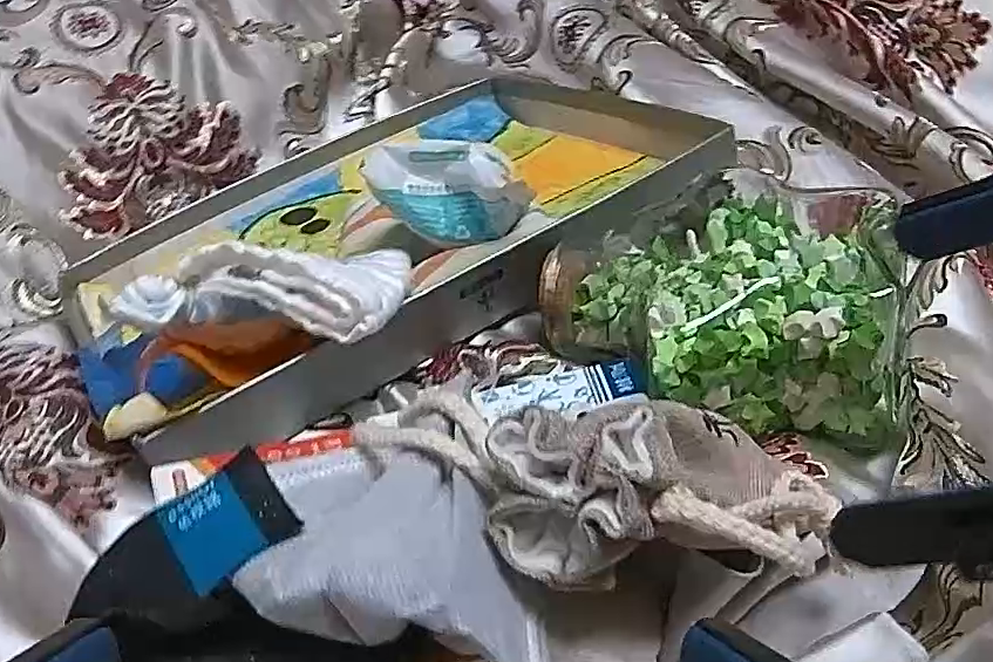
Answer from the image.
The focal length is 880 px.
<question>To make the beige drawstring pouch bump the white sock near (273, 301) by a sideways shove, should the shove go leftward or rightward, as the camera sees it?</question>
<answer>Leftward.</answer>
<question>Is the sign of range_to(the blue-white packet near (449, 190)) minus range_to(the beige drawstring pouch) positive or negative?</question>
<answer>Positive.</answer>
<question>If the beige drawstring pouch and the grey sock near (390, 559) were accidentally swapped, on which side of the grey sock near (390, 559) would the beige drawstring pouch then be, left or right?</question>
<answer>Left.</answer>
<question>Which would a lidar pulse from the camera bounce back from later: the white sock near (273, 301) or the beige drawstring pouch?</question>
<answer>The white sock.</answer>
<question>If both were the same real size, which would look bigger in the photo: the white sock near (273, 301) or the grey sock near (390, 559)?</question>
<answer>The grey sock.</answer>
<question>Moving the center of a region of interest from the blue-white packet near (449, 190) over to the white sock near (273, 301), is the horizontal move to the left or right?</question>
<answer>Left.</answer>
